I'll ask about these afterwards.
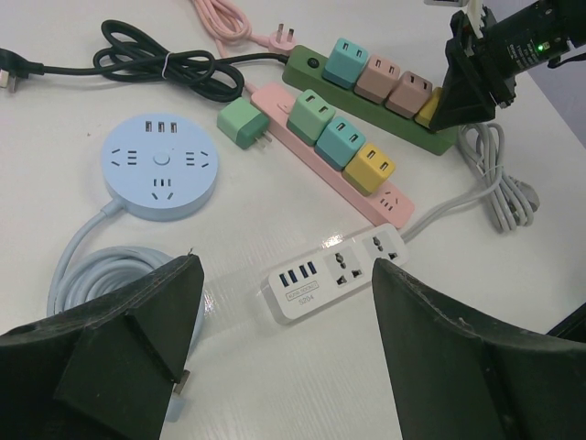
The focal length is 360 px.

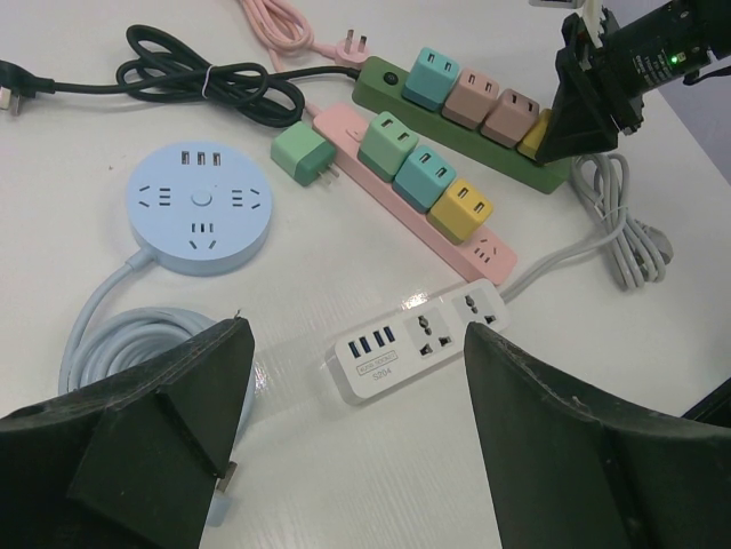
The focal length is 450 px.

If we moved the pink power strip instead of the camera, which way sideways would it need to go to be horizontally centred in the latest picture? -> Left
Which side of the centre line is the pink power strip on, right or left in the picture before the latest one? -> Right
